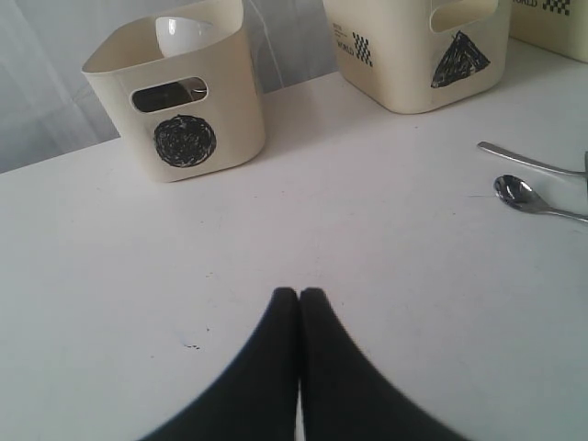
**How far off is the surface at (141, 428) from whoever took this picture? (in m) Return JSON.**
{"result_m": 0.270}

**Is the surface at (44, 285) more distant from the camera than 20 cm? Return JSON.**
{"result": true}

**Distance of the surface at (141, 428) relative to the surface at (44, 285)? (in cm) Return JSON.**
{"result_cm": 21.1}

